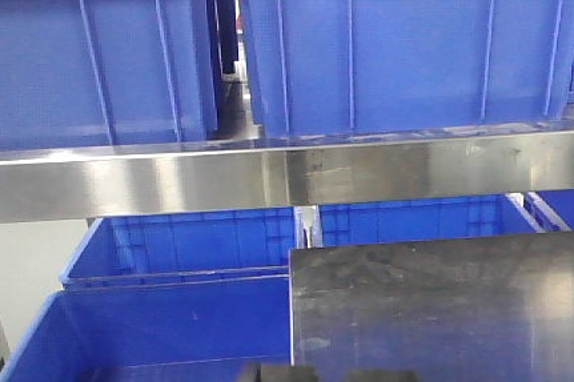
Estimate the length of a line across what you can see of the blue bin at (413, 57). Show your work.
Physical size ≈ 31.7 cm
Edge pixels: (247, 57), (573, 57)
Apparent size = 573 − 247 = 326 px
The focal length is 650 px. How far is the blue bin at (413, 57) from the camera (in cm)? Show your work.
Depth = focal length × physical size ÷ apparent size = 650 × 31.7 ÷ 326 = 63.2 cm
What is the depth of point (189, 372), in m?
1.189
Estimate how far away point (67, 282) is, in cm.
112.8
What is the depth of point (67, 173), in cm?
60.0
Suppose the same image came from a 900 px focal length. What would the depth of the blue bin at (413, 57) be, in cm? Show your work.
Depth = focal length × physical size ÷ apparent size = 900 × 31.7 ÷ 326 = 87.5 cm
